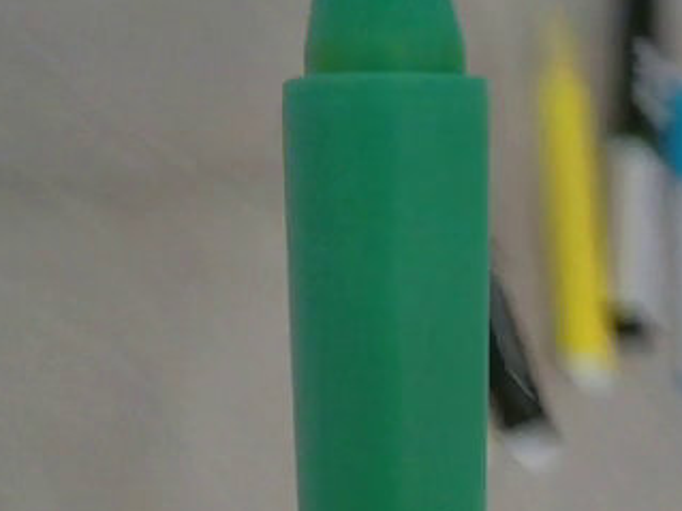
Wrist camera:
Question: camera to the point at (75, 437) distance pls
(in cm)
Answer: 22.6

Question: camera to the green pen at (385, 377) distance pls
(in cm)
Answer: 6.1

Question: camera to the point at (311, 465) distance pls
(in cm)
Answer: 6.4

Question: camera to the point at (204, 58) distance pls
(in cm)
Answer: 26.0

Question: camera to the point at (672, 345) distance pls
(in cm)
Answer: 27.8

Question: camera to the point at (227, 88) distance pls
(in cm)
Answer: 26.0

